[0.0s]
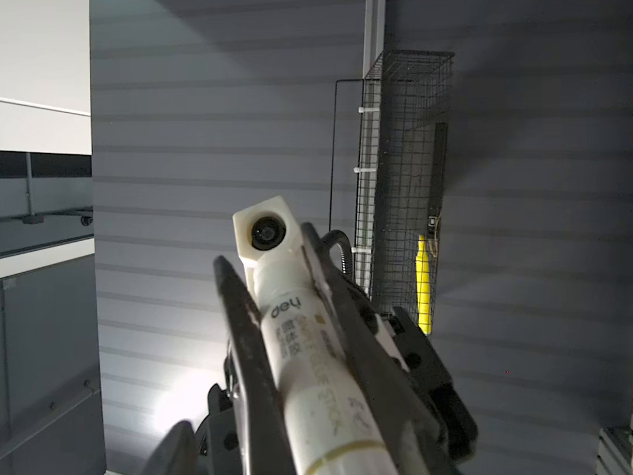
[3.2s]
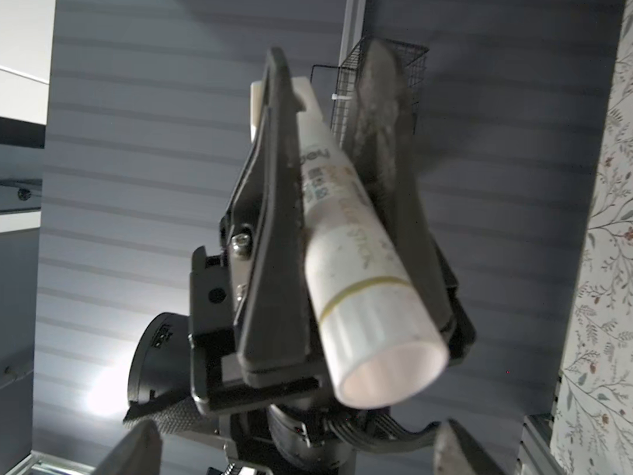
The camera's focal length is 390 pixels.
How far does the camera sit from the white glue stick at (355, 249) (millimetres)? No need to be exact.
97mm.

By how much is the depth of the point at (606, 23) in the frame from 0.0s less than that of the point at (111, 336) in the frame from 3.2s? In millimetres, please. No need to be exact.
194mm.

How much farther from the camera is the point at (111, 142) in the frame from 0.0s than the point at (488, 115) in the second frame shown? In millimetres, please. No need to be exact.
118mm.

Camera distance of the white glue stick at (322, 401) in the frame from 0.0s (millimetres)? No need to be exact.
112mm.

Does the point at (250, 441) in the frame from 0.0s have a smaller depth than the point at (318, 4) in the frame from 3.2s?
Yep.

